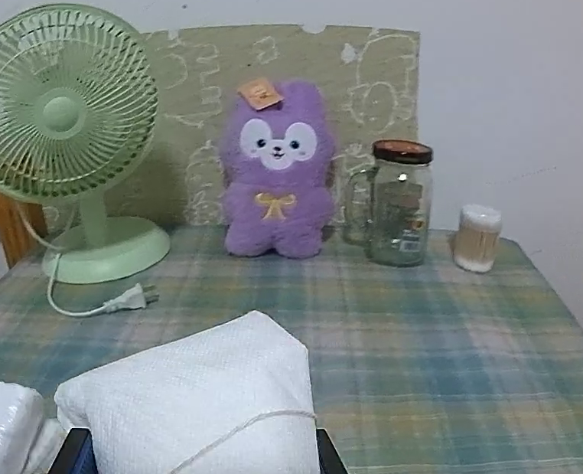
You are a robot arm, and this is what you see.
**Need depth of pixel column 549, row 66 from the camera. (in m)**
0.578 m

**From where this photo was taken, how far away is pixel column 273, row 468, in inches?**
3.3 in

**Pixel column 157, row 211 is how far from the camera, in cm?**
67.4 cm

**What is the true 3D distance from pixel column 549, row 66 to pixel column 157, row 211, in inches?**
24.4 in

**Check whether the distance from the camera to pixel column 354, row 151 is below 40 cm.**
no

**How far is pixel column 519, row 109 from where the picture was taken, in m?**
0.606 m

